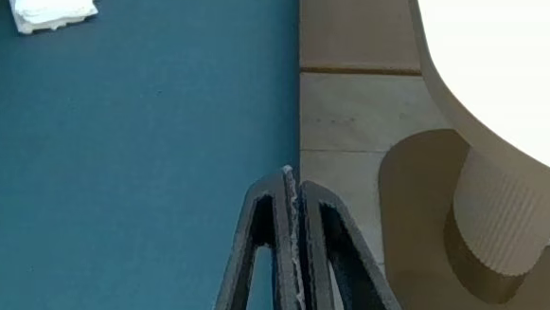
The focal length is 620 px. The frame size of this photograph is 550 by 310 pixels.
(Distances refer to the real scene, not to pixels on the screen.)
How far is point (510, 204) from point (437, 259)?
0.848 feet

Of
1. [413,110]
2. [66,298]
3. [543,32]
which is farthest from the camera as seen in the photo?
[413,110]

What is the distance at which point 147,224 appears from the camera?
660 millimetres

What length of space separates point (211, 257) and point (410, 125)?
0.979 m

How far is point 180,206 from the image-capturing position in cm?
68.2

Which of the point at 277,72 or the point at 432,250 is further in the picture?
the point at 432,250

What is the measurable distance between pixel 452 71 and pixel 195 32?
594 millimetres

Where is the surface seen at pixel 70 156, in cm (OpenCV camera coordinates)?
(-24.8, 0.3, 73.7)

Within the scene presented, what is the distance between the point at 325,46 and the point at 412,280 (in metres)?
0.722

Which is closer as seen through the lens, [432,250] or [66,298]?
[66,298]

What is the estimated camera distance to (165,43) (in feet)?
3.043

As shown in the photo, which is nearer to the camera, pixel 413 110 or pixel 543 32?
pixel 543 32

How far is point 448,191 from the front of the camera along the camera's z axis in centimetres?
131.0

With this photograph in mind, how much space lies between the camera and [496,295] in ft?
3.598

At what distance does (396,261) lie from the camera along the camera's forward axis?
1177mm

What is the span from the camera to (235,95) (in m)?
0.837

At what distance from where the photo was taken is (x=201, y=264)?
0.624 meters

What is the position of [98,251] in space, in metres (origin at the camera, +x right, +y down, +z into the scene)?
(-0.185, 0.101, 0.629)

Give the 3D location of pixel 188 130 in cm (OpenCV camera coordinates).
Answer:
(-11.0, -3.0, 78.1)

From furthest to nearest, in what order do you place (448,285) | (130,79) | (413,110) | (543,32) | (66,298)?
(413,110), (448,285), (130,79), (66,298), (543,32)

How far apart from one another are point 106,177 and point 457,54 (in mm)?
433

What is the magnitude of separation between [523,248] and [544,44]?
2.090 ft

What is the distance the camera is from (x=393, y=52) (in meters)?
1.647
